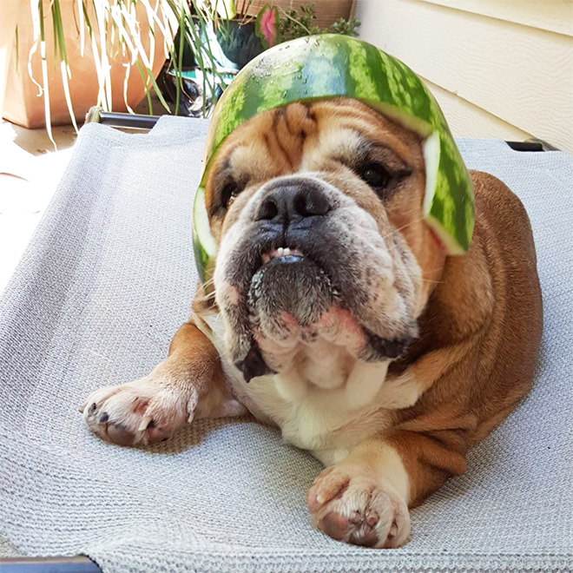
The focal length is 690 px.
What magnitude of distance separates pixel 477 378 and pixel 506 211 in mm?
348

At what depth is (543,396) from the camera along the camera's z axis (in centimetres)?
104

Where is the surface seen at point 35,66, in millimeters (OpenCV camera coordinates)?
(-846, -740, 2307)

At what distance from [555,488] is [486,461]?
0.31ft

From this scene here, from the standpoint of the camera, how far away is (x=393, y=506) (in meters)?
0.72

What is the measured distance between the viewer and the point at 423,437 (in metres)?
0.86

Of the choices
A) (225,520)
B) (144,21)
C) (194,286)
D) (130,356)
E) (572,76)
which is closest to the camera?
(225,520)

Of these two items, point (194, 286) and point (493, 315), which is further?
point (194, 286)

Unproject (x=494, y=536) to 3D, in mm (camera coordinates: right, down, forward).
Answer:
(220, 265, 724)

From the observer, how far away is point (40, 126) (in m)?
2.47

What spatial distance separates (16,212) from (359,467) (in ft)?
4.38

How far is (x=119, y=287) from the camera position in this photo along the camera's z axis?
1.20 meters

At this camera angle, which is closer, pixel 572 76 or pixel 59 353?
pixel 59 353

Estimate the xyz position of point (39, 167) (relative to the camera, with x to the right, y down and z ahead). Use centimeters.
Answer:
(-75, -36, 209)

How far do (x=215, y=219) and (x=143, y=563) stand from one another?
39 cm

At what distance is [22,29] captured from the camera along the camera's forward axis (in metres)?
2.16

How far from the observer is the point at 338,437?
0.86 metres

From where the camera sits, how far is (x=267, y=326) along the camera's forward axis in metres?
0.69

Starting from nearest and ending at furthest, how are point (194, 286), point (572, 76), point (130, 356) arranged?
point (130, 356) → point (194, 286) → point (572, 76)

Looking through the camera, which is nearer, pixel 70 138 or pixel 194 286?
pixel 194 286

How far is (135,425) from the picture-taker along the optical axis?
821 millimetres

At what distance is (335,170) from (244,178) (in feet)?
0.34

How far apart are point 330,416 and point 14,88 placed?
199 centimetres
